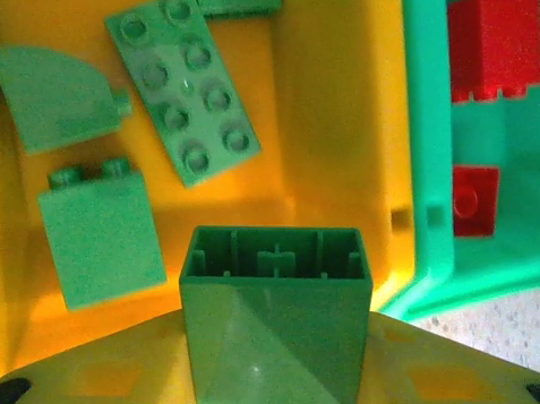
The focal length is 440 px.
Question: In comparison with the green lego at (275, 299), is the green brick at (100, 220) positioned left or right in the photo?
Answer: Left.

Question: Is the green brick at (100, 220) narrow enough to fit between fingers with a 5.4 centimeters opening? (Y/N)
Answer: Y.

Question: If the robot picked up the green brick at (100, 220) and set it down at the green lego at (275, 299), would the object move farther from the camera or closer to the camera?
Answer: Closer.

